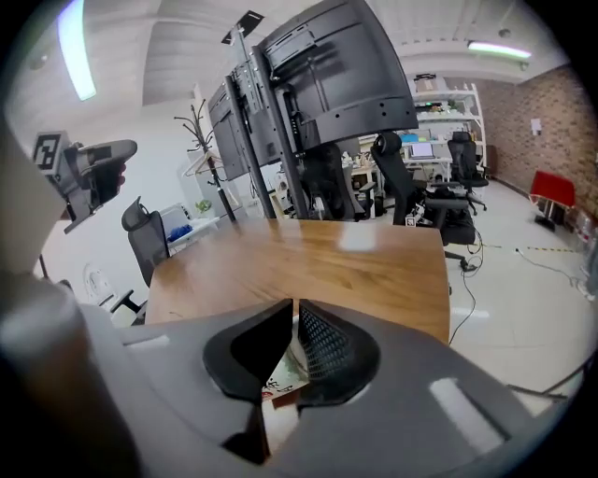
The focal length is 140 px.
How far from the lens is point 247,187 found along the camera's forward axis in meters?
2.078

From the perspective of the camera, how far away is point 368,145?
6.745 ft

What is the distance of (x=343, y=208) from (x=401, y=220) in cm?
40.9

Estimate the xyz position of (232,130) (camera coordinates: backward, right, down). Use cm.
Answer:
(-66.9, -39.0, -62.0)

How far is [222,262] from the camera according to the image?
38.1 cm

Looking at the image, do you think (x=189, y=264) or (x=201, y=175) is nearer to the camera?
(x=189, y=264)

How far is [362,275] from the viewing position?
0.214 meters

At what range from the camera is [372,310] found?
0.157 m

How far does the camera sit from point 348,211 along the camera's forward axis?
98.3 cm

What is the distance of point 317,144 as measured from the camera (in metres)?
0.466

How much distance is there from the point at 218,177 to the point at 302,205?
818mm

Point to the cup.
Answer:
(277, 379)

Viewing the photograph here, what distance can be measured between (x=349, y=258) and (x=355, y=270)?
0.123ft

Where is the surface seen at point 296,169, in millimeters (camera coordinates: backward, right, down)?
(-487, -7, -242)

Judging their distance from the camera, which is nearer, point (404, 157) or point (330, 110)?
point (330, 110)

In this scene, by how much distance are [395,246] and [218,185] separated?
3.772ft

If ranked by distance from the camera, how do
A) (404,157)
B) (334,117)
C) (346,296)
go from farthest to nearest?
1. (404,157)
2. (334,117)
3. (346,296)

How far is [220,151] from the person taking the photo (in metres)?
0.836
